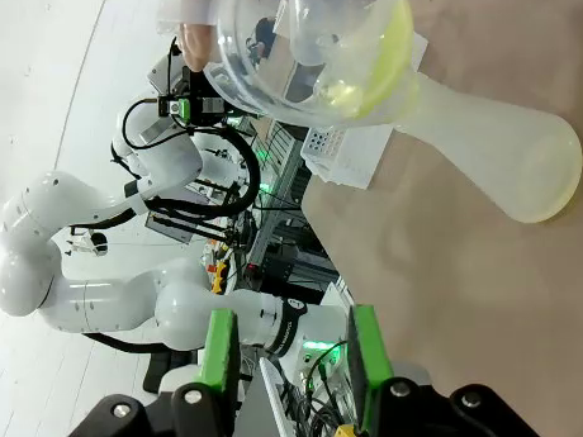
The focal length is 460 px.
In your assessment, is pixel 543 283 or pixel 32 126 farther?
pixel 32 126

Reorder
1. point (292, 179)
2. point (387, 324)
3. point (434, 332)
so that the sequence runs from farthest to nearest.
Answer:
point (292, 179) → point (387, 324) → point (434, 332)

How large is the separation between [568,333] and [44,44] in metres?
4.500

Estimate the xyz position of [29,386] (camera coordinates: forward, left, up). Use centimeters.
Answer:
(263.3, 176.6, -115.5)

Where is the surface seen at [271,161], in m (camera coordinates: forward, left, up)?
(2.100, 0.089, 0.261)

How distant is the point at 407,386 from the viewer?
0.104 m

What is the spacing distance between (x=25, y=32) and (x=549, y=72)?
446.2 cm

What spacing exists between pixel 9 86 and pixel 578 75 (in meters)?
4.547

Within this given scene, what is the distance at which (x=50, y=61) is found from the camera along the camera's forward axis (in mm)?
3704

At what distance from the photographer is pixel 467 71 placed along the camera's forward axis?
0.561m

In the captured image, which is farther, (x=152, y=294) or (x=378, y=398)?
(x=152, y=294)

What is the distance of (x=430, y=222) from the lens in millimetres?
553

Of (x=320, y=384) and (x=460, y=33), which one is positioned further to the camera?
(x=320, y=384)

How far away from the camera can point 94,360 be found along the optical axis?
316.8cm

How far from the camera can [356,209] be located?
30.04 inches

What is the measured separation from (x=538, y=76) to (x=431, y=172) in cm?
19.6

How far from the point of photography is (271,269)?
6.583 feet

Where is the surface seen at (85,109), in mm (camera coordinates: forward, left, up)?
(3933, 1920, 1019)

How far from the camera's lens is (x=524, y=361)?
1.136 feet

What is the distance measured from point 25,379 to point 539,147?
10.834 ft

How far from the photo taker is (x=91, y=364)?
3.117 meters

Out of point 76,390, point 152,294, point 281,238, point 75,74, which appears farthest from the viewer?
point 75,74

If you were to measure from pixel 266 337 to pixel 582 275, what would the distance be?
2.154ft
